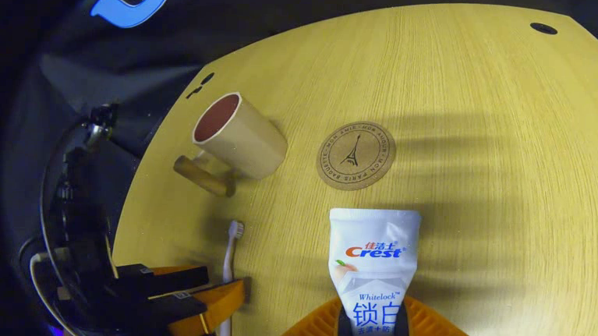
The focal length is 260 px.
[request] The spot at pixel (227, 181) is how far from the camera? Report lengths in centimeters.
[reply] 38.0
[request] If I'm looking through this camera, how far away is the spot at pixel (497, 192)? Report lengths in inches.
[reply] 6.7
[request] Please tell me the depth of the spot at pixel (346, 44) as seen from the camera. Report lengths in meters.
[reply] 0.429
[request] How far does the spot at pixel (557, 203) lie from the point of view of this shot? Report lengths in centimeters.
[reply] 12.8
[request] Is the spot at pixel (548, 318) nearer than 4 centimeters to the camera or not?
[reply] No.
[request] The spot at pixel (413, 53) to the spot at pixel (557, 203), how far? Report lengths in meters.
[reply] 0.315
